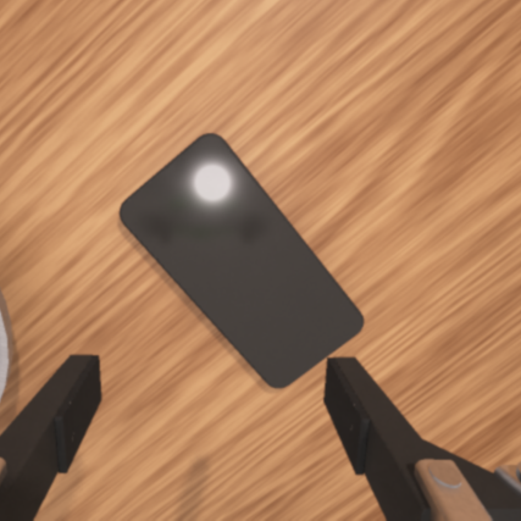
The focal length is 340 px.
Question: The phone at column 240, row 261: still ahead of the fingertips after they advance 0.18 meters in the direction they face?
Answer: No

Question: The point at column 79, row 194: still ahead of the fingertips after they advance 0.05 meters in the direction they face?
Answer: Yes

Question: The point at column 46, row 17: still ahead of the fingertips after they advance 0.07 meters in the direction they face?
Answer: Yes

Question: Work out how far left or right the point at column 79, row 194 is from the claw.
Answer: 7 centimeters to the left

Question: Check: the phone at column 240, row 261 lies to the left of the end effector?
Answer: No

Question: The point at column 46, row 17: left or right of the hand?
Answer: Left

